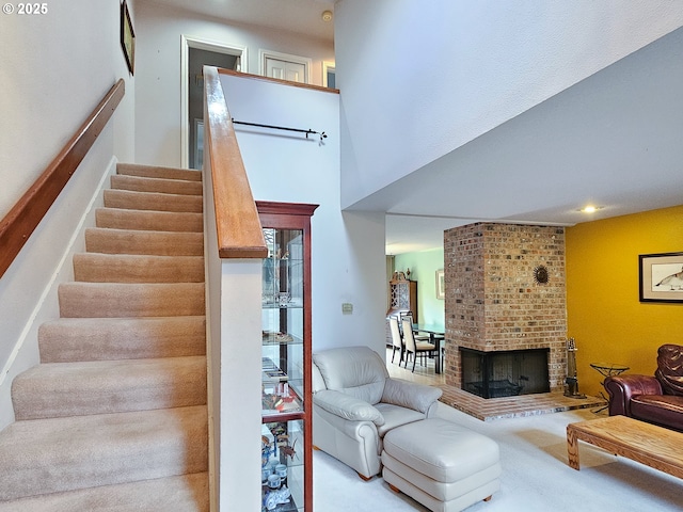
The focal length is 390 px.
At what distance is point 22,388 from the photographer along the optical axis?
1424 mm

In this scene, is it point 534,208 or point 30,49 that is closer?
point 30,49

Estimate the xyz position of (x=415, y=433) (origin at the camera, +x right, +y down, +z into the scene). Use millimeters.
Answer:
(524, 1256, 2770)

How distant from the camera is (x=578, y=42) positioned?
139cm

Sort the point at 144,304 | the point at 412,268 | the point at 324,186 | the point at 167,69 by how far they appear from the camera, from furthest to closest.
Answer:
the point at 412,268, the point at 167,69, the point at 324,186, the point at 144,304

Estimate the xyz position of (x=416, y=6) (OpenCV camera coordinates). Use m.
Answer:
(0.47, -1.56, 2.46)

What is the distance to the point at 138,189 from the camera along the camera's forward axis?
10.2ft

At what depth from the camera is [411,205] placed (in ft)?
12.3

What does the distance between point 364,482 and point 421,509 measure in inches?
19.2

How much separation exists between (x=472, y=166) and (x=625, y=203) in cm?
242

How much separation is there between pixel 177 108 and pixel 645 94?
472 cm

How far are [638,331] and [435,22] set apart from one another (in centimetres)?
407

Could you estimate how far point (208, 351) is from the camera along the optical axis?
63.4 inches

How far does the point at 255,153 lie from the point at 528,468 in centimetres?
353

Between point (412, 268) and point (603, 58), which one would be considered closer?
point (603, 58)

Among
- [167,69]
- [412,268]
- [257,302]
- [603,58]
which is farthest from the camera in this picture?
[412,268]

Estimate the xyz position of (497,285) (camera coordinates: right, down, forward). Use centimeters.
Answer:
(195, 37, 488)

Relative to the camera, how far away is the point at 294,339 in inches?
101

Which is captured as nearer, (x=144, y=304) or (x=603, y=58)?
(x=603, y=58)

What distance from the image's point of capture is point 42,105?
5.51ft

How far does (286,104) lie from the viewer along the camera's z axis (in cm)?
375

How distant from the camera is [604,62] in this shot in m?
1.30

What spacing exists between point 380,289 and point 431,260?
4810 millimetres
